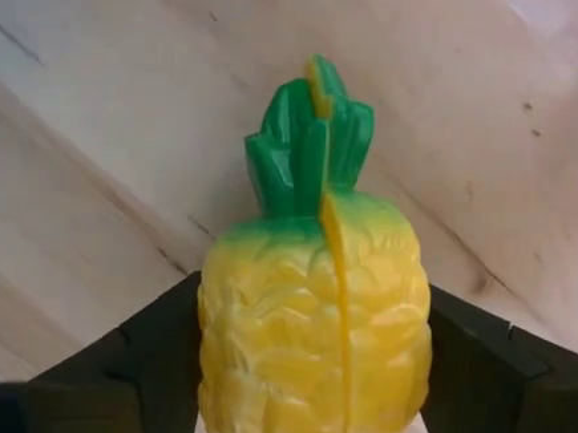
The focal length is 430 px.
So how far away from us is the yellow toy pineapple near (312, 331) in this picture? Tell me briefly.
Its depth is about 72 mm.

Is the point at (348, 68) nearer than 65 mm to the camera or not? (Y/N)
N

Of the point at (558, 121) and the point at (372, 397), which sits deeper in the scene? Tell me briefly.
It's the point at (558, 121).

how far is the point at (558, 121) from the yellow toy pineapple near (312, 331) in real life
Tell me briefly.
Roughly 81 mm in a straight line.

The point at (557, 295) and the point at (315, 310): which of them is farther from the lens? Tell me briefly.
The point at (557, 295) lies farther out.

